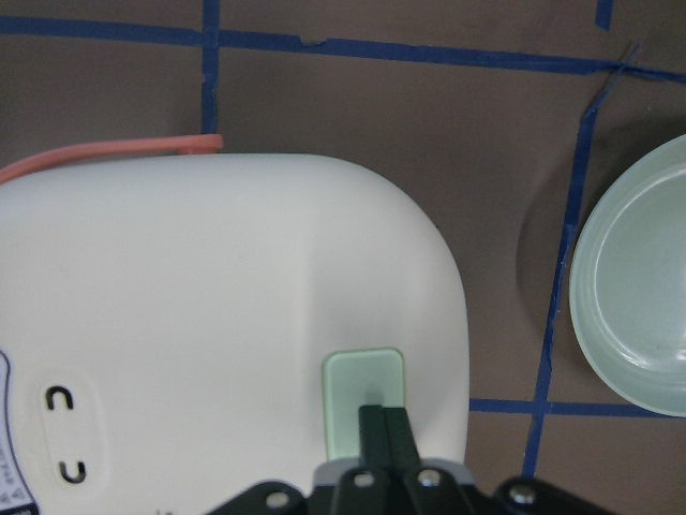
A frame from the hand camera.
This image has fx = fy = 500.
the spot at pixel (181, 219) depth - 0.154 m
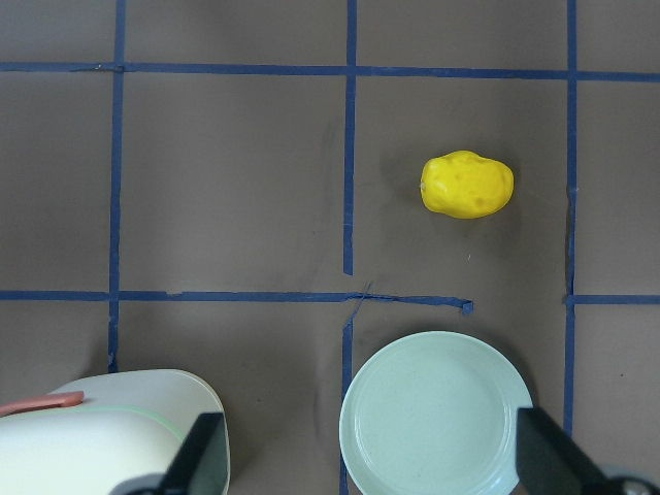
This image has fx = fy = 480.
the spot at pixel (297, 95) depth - 0.500 m
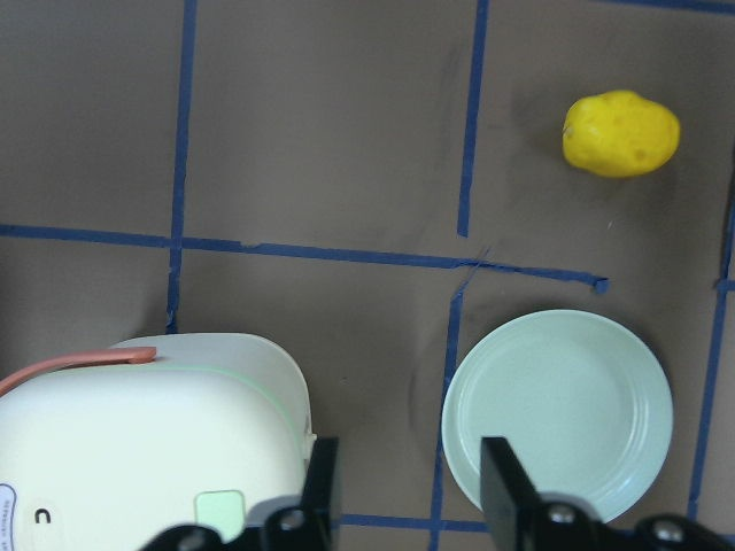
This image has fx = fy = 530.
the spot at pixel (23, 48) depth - 0.436 m
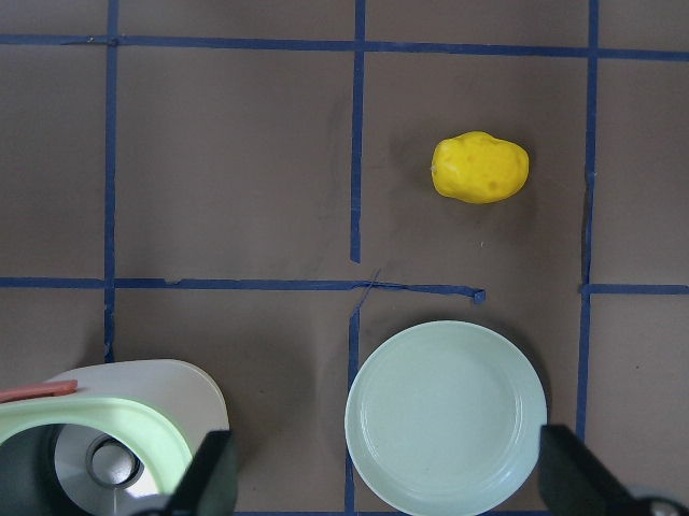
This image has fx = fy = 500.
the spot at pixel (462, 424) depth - 0.504 m
